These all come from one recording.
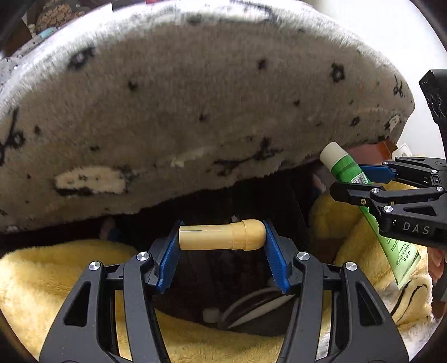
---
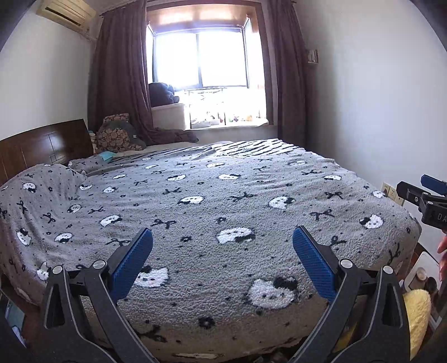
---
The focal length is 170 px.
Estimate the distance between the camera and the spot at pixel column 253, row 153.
Approx. 1162mm.

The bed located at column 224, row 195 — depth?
Approx. 618mm.

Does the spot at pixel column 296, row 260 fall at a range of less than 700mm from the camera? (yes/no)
Yes.

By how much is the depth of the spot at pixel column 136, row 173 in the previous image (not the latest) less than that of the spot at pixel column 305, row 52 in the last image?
1291mm.

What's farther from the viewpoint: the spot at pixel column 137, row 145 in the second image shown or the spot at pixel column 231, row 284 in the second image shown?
The spot at pixel column 137, row 145 in the second image shown.

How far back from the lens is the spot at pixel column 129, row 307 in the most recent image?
Approx. 222mm.

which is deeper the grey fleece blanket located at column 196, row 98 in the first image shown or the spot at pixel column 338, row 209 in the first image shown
The spot at pixel column 338, row 209 in the first image shown.

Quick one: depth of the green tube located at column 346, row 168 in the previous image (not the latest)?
Approx. 131mm.

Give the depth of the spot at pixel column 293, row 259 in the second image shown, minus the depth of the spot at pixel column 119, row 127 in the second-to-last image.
207mm.

